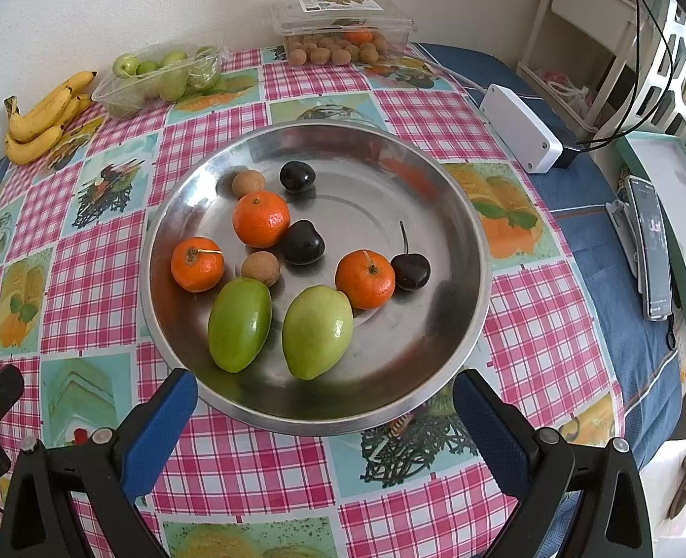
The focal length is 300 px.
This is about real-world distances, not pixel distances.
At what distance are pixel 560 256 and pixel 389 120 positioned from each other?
220 mm

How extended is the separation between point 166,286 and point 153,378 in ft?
0.215

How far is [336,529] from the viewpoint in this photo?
0.138m

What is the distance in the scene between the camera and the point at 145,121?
0.284 meters

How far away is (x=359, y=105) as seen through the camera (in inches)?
11.68

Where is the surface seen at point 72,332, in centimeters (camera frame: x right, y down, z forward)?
(-22.8, 4.4, 17.7)

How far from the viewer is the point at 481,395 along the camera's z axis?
0.083 meters

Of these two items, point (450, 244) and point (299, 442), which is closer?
point (299, 442)

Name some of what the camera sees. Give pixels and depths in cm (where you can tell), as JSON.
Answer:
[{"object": "mandarin", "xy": [364, 278], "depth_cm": 17.9}, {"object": "white box", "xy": [520, 127], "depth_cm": 26.4}, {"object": "green-edged tray", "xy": [679, 221]}, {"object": "dark stemless cherry", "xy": [301, 242], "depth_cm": 19.6}, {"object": "steel dish", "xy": [432, 380], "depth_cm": 15.1}, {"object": "phone", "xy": [651, 246]}]

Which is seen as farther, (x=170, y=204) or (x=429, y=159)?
(x=429, y=159)

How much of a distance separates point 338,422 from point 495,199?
0.235 m

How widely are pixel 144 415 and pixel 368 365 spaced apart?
14.1 cm

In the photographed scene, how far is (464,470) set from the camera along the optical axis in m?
0.156

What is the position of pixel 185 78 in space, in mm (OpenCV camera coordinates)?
(-191, -251, 278)

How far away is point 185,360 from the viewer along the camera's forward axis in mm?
151

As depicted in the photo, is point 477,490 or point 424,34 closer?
point 477,490

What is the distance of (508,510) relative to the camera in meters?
0.141

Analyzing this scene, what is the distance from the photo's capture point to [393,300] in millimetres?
205
